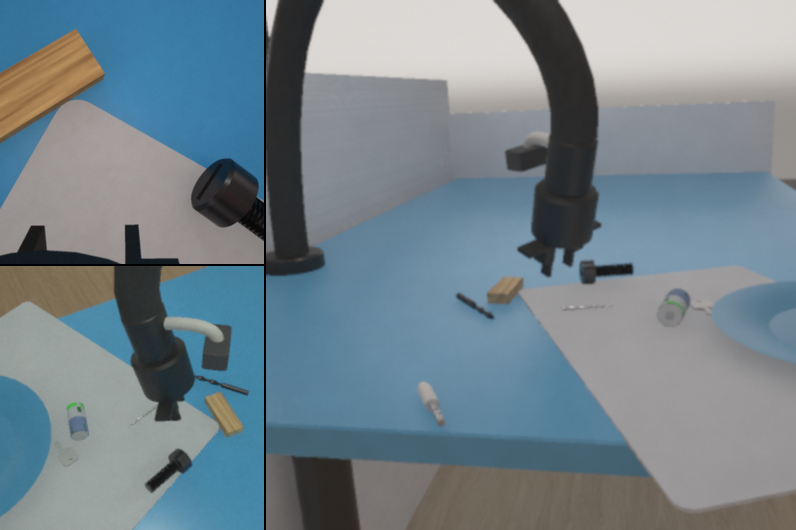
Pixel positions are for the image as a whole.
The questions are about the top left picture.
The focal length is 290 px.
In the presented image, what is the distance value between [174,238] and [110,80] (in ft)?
0.295

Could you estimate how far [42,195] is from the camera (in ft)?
0.472

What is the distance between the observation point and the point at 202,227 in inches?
6.14

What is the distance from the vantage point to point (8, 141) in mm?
145

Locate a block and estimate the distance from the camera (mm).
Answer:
(28,91), 135 mm

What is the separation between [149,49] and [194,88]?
3.2 cm

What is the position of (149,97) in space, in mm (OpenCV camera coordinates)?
(10, -19, 157)

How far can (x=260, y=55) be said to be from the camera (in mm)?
169

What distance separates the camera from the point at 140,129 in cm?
15.6

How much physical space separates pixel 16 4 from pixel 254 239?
17.8 centimetres

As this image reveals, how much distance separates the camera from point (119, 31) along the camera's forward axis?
0.156 metres

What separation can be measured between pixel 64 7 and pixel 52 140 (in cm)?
7.0

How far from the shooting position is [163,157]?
154mm

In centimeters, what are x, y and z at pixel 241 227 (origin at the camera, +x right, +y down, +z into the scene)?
(6.0, 5.2, 16.0)

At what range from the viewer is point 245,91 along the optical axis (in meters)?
0.166

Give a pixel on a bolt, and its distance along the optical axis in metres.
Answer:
(234,199), 0.127 metres
